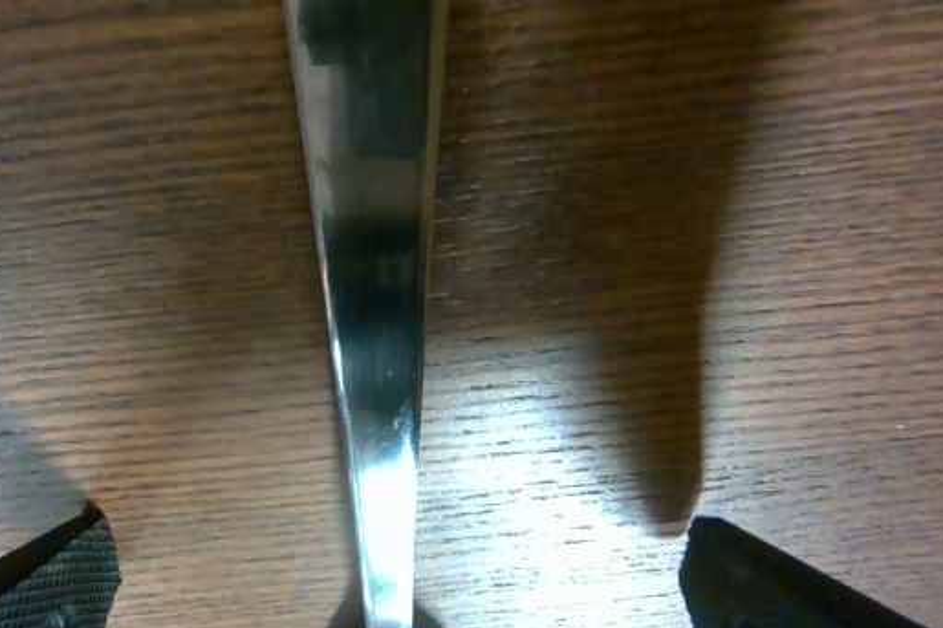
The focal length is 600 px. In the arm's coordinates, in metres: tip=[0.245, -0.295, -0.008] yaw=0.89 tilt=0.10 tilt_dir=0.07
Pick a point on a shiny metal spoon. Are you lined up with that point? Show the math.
Shiny metal spoon: pixel (367, 43)
Spot straight below the gripper: (390, 538)
Error right in the image: about -0.002 m
Error up in the image: about 0.073 m
Image right, in the arm's axes = (cos(yaw), sin(yaw)) = (cos(0.89), sin(0.89)) = (0.629, 0.777)
Image up, in the arm's axes = (-sin(yaw), cos(yaw)) = (-0.777, 0.629)
Move = error right * image right + error up * image up = -0.002 * (0.629, 0.777) + 0.073 * (-0.777, 0.629) = (-0.058, 0.044) m
New position = tip + move = (0.245, -0.295) + (-0.058, 0.044) = (0.187, -0.251) m
Length of the move = sqrt((-0.058)^2 + 0.044^2) = 0.073 m
Lined up (within 0.02 m)? 0.073 >= 0.02, so no
